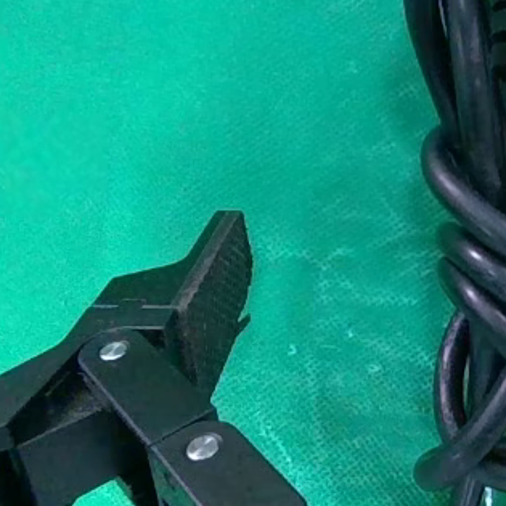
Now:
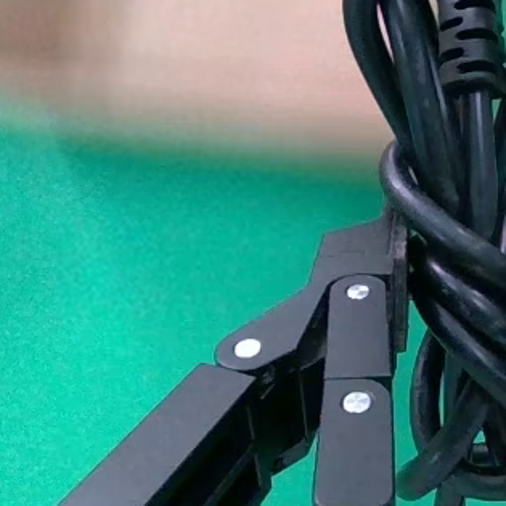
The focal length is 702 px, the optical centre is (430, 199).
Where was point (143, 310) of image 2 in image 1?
out of view
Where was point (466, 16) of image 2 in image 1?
moved
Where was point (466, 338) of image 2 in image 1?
moved
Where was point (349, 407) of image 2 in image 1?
on the gripper
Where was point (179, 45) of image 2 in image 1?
out of view
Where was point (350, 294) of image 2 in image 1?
on the gripper
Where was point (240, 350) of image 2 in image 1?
on the gripper
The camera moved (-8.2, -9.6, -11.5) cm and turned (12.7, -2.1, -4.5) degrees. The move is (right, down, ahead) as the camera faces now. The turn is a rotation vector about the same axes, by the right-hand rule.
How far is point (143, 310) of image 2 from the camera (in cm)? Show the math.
Match in image 1: out of view, so can't triangulate
Depth: about 30.9 cm
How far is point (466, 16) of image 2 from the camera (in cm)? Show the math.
Match in image 1: it moved, so can't triangulate
Depth: about 13.6 cm
